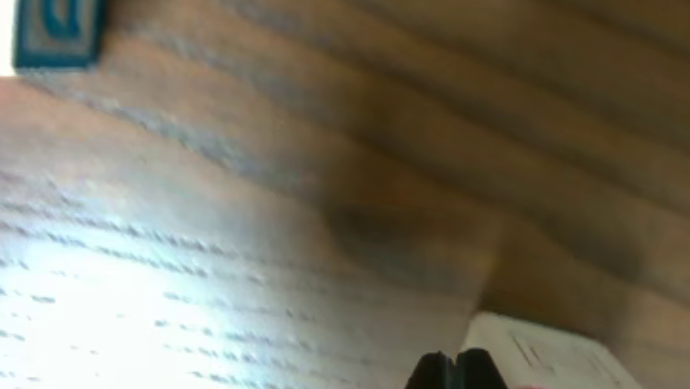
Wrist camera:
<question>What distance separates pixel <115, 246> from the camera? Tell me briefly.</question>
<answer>Depth: 12.2 centimeters.</answer>
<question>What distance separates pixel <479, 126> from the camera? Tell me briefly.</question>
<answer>Depth: 11.9 centimeters.</answer>
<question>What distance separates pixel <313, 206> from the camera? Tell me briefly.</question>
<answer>Depth: 12.1 centimeters.</answer>
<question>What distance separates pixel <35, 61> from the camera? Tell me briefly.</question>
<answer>Depth: 9.3 centimeters.</answer>
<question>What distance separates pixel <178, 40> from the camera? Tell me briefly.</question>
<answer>Depth: 11.5 centimeters.</answer>
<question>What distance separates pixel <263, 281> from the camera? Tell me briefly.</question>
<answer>Depth: 12.4 centimeters.</answer>
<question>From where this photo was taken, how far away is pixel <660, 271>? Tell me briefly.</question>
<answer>12.6 centimeters, roughly.</answer>
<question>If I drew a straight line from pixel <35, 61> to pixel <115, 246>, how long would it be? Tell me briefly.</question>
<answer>Just about 4.0 centimeters.</answer>
